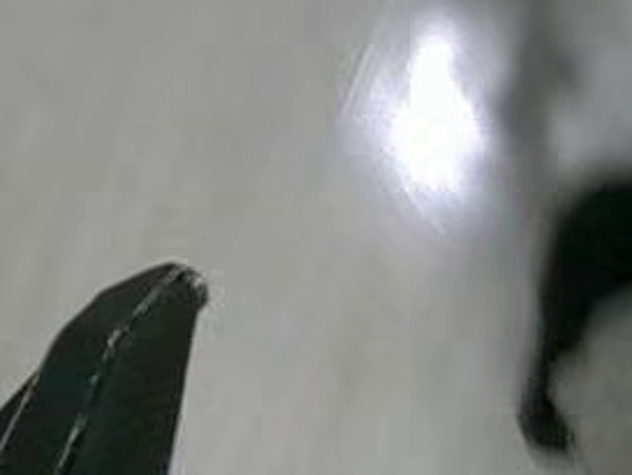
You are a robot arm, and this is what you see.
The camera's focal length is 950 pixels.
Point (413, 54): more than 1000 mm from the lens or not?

No.

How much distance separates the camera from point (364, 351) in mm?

667 mm.

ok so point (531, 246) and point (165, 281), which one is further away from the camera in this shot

Point (531, 246).

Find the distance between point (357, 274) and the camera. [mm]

662 mm.

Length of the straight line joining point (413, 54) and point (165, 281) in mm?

547 mm.

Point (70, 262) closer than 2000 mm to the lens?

Yes.

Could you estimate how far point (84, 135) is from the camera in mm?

690 mm.

